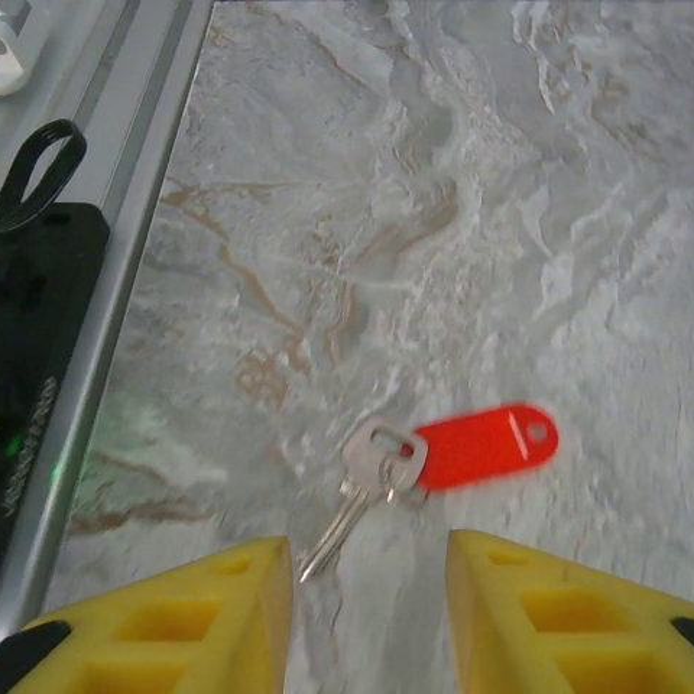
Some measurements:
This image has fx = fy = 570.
### Looking at the picture, would you say the red plastic tag is left or right of the silver key? Return JSON.
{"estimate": "right"}

### In this gripper camera view, is the red plastic tag narrow enough to fit between fingers that open to 1.9 in? Return JSON.
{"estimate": true}

